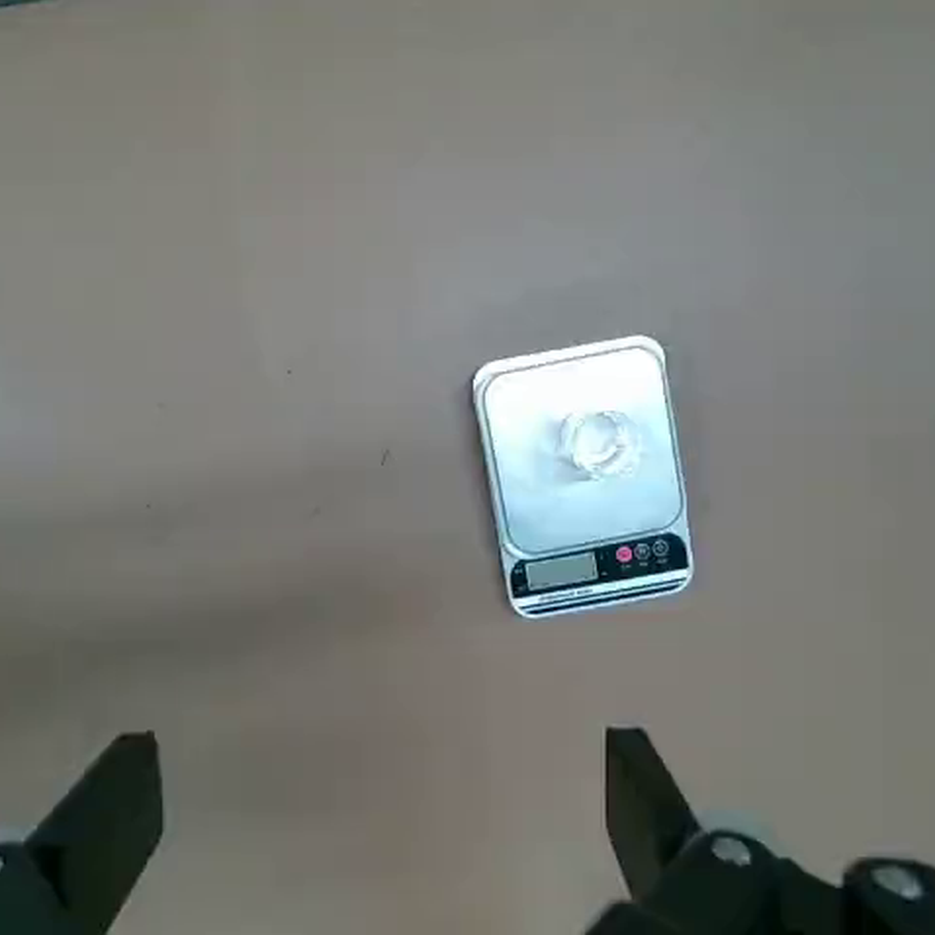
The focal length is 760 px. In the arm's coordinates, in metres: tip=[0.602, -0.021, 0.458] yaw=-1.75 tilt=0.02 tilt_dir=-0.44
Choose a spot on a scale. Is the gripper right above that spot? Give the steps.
Scale: pixel (578, 431)
Going straight down, the gripper lands at: (420, 481)
Error right in the picture ≈ 0.119 m
Error up in the picture ≈ 0.041 m
Picture right, in the arm's axes = (cos(yaw), sin(yaw)) = (cos(-1.75), sin(-1.75)) = (-0.178, -0.984)
Picture up, in the arm's axes = (-sin(yaw), cos(yaw)) = (0.984, -0.178)
Move = error right × picture right + error up × picture up = 0.119 × (-0.178, -0.984) + 0.041 × (0.984, -0.178) = (0.019, -0.124) m
Target = tip + move = (0.602, -0.021) + (0.019, -0.124) = (0.621, -0.145) m
Length of the move = √(0.019² + (-0.124)²) = 0.125 m
Lined up (within 0.02 m)? 0.125 ≥ 0.02, so no
